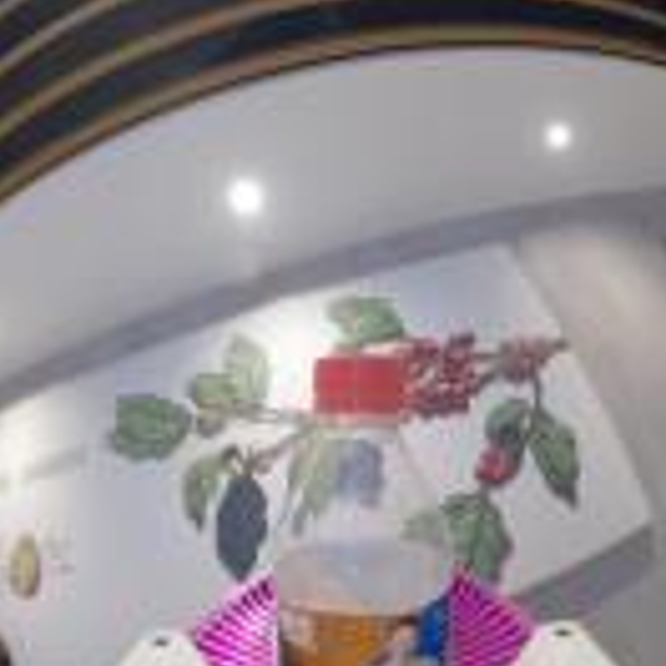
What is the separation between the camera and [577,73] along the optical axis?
136.8 centimetres

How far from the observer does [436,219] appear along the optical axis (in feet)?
6.104

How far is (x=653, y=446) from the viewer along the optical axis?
116.6 centimetres

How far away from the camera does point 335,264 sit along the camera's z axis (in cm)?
179.6

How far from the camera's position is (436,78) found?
1350mm

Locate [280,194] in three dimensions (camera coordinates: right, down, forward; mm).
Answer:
(-199, -521, 1587)

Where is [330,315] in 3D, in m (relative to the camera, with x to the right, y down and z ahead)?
(-0.010, -0.066, 1.603)

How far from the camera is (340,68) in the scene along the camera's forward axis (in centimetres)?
126.5

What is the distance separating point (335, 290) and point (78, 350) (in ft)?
3.890

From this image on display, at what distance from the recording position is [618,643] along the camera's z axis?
33.00 inches

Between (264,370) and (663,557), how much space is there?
4.893ft

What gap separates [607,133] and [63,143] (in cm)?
222.8

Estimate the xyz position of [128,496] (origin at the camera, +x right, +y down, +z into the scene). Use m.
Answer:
(-0.705, 0.530, 1.311)

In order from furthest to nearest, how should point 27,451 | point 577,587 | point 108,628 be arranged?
point 27,451 > point 108,628 > point 577,587

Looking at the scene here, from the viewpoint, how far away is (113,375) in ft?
5.287

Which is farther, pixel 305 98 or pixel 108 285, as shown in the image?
pixel 108 285

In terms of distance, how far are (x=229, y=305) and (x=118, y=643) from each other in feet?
4.362

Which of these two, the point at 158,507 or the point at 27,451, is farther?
the point at 27,451

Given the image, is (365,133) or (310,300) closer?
(365,133)

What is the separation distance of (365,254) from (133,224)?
3.040 ft

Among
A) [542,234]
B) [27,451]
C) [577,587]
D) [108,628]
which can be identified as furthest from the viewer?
[542,234]

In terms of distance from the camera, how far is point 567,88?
1427 millimetres

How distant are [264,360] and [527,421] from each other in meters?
0.901
